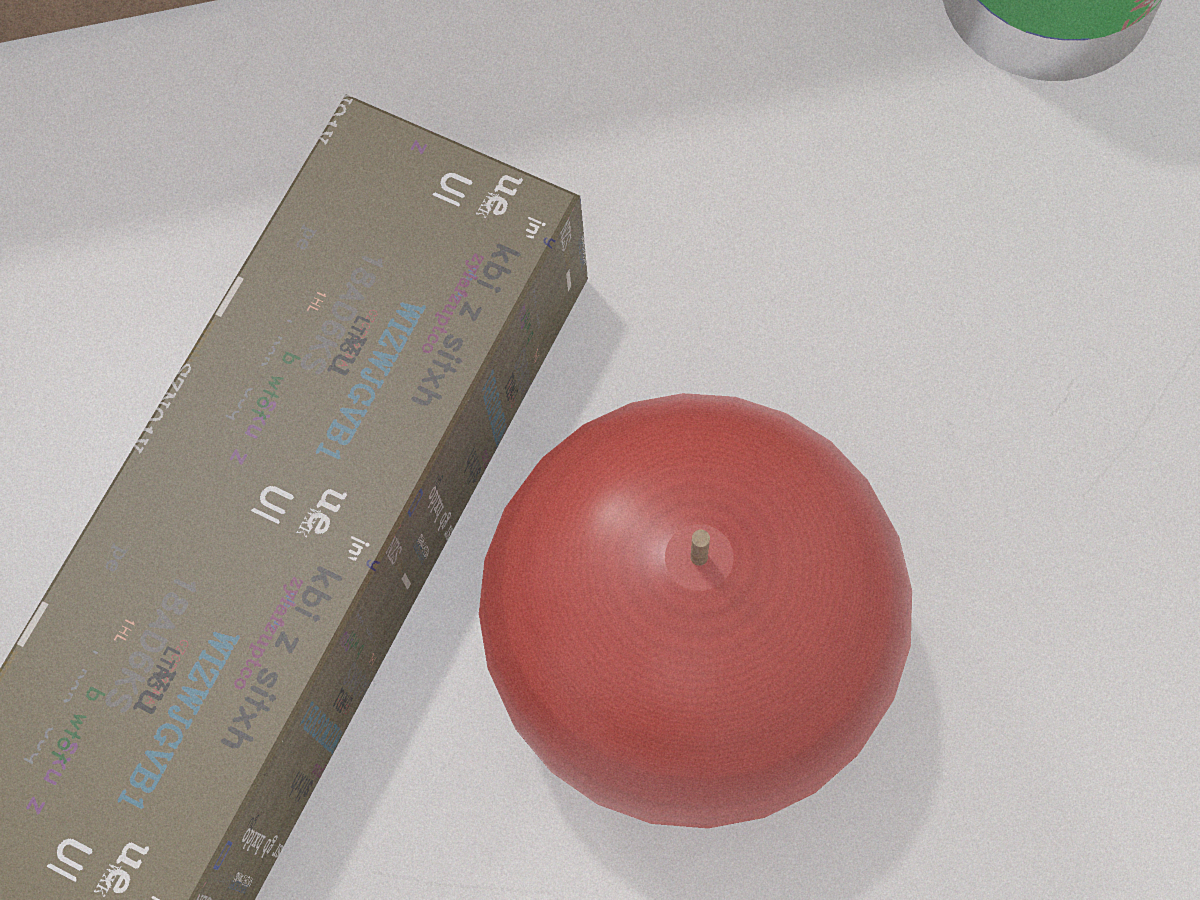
Prompt: how far away is the spot at pixel (547, 653) from the camera in this shot
Reply in plain English.
Response: The depth at the spot at pixel (547, 653) is 10.2 inches.

Prompt: Need depth of the spot at pixel (238, 718) from the camera. Reply in plain English.
Response: The spot at pixel (238, 718) has a depth from the camera of 10.8 inches.

Prompt: Which is nearer in depth, the spot at pixel (506, 329) or the spot at pixel (645, 171)? Reply in plain English.
Response: Looking at the spot at pixel (506, 329) and the spot at pixel (645, 171), what sits nearer the lens is the spot at pixel (506, 329).

Prompt: what is distance between the spot at pixel (769, 467) and the spot at pixel (547, 653)
Reply in plain English.
Response: In the real scene, the spot at pixel (769, 467) and the spot at pixel (547, 653) are separated by 1.7 inches, point to point.

Prompt: For this image, is the spot at pixel (769, 467) less than 5 inches away from the camera?
Response: no

